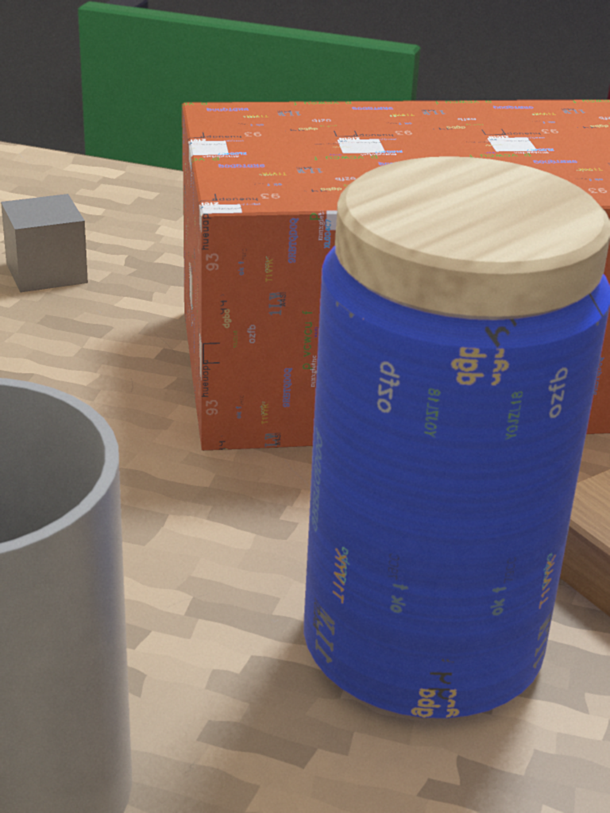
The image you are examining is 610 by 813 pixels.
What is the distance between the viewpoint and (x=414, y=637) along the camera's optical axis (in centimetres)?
35.7

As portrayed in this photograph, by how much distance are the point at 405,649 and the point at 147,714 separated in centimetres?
7.7

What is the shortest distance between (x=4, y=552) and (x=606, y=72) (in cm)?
332.7

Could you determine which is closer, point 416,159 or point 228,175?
point 416,159

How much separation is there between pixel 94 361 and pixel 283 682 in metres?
0.198

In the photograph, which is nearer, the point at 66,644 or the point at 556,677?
the point at 66,644

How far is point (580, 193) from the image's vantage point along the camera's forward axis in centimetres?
33.7

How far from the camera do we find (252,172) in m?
0.470

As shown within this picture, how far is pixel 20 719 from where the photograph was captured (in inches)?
11.63

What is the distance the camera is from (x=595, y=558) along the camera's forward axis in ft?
1.365

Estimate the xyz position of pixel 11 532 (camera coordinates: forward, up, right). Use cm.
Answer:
(34.9, -3.3, -7.7)

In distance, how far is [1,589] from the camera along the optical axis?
0.275m

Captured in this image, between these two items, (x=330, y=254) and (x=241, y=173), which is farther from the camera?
(x=241, y=173)

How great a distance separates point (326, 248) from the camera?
0.451 metres

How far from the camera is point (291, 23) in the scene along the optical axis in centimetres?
362.3

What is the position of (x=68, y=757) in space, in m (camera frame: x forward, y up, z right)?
(0.311, -0.082, -0.056)

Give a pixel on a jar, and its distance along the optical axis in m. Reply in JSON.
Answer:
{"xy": [449, 428], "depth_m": 0.320}

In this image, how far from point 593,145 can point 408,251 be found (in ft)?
0.748
